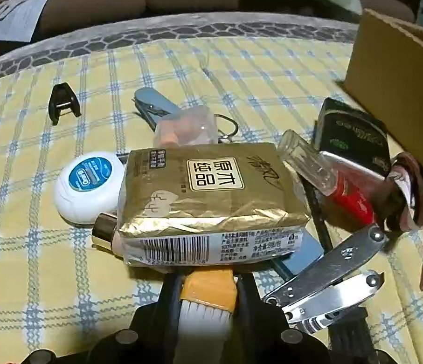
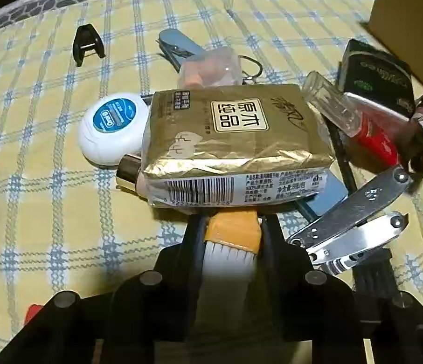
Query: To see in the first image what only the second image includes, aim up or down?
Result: down
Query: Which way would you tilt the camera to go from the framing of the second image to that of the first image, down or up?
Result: up
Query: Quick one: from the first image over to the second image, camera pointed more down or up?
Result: down
